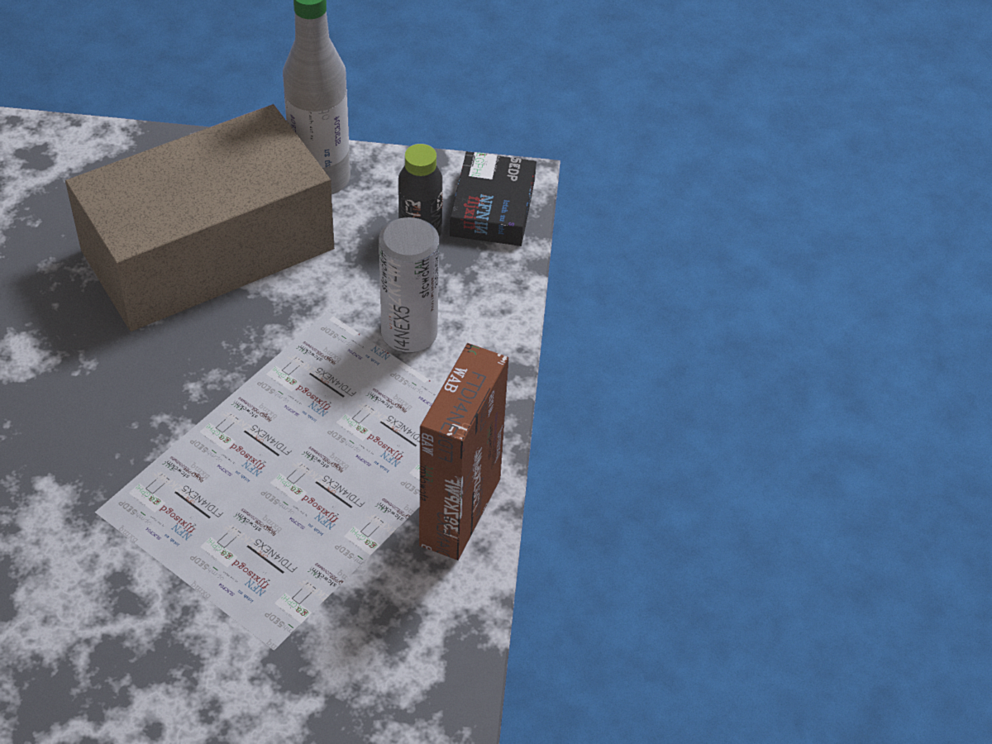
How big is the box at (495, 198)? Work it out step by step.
Actual span ≈ 7.4 cm
Opposite edges: (456, 193), (529, 203)
Span in the image = sqrt((529 - 456)^2 + (203 - 193)^2) = 74 px
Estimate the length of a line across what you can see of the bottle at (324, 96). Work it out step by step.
Actual span ≈ 5.9 cm
Opposite edges: (284, 98), (346, 95)
Span in the image = sqrt((346 - 284)^2 + (98 - 95)^2) = 62 px
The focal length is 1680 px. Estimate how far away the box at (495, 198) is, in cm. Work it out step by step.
Depth = focal length * actual span / span in the image = 1680 * 7.4 / 74 = 168.0 cm
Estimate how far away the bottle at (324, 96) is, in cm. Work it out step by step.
Depth = focal length * actual span / span in the image = 1680 * 5.9 / 62 = 159.9 cm
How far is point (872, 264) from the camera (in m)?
2.85
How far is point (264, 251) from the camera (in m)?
1.60
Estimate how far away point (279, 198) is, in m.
1.56
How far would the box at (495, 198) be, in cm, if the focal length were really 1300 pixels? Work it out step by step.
Depth = focal length * actual span / span in the image = 1300 * 7.4 / 74 = 130.0 cm
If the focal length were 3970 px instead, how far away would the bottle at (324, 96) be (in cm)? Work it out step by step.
Depth = focal length * actual span / span in the image = 3970 * 5.9 / 62 = 377.8 cm
